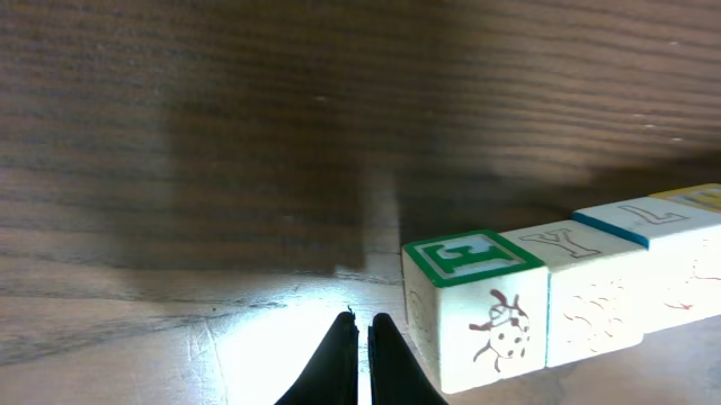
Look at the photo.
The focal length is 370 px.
Question: How much distance separates the camera from the spot at pixel 41,41?
Answer: 0.081 meters

Question: what is distance of the spot at pixel 560,384 to the camera
Answer: 0.141 meters

Question: What depth does the camera see the spot at pixel 96,50 at?
Answer: 0.084 meters

Question: From the camera, how far is the spot at pixel 11,307?
Answer: 0.094 meters

Question: What's the depth to the spot at pixel 691,140?
Answer: 0.126 meters

Question: What distance separates the spot at pixel 691,140 from the spot at pixel 53,232?
Answer: 0.197 meters

Question: What's the distance from my viewpoint to the spot at pixel 53,232?
Answer: 0.092 meters

Question: So how far away from us is the spot at pixel 45,60 in this picture?
Answer: 0.082 meters

